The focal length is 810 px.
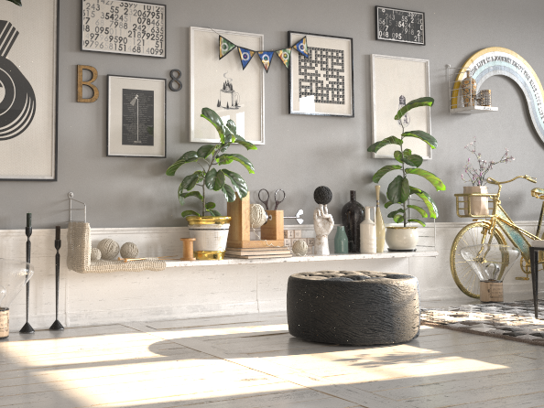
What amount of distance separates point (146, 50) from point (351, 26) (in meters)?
1.75

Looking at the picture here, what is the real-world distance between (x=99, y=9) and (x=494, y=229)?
11.6ft

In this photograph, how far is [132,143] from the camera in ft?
17.0

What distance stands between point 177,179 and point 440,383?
8.15 ft

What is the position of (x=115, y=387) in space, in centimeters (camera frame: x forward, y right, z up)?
(331, -63, -74)

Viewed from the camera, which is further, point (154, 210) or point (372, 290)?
point (154, 210)

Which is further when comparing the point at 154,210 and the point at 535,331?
the point at 154,210

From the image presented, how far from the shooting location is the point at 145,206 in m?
5.25

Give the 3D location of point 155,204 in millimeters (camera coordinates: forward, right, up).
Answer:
(5285, -765, -4)

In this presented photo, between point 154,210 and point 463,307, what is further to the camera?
point 463,307

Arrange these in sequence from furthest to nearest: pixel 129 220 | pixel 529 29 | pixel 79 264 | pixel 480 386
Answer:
pixel 529 29, pixel 129 220, pixel 79 264, pixel 480 386

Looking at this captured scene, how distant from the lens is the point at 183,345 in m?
4.31

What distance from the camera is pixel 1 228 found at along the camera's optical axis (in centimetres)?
475

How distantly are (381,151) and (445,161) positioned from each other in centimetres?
68

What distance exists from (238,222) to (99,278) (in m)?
0.97

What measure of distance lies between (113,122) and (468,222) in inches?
124

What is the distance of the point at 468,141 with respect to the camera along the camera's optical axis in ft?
22.3

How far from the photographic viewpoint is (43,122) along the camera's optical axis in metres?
4.86

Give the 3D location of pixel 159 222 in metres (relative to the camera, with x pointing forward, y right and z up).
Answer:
(5.30, -0.74, -0.12)

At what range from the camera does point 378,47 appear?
631cm

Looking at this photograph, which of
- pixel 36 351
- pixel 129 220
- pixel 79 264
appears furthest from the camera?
pixel 129 220

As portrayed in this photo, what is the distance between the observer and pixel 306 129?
5935 mm

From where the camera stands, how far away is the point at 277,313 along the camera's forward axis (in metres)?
5.63
